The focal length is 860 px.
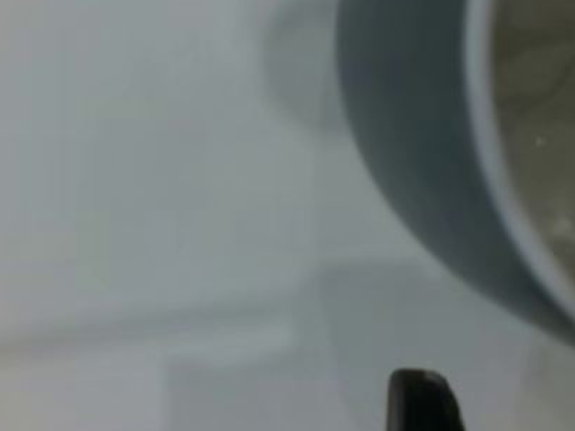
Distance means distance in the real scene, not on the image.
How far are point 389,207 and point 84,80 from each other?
67 mm

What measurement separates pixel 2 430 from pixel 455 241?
105 millimetres

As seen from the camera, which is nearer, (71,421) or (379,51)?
(379,51)

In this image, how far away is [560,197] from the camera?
0.586 feet

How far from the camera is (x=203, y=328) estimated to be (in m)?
0.18

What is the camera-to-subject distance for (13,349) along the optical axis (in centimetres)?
18.4

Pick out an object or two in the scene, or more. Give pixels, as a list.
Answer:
- grey cup (416, 116)

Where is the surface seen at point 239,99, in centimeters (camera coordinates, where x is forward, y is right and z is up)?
(17.2, -1.0, 2.3)

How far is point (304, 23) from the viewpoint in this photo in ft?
0.56

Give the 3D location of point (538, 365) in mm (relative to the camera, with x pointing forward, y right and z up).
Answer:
(184, 52, -31)

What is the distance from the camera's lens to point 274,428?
7.40 inches

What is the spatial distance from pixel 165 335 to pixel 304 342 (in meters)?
0.03

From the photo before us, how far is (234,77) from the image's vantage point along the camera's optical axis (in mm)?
171

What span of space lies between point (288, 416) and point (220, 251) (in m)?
0.04

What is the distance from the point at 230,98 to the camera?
17.2 centimetres

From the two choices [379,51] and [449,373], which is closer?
[379,51]

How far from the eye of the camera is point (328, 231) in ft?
0.58
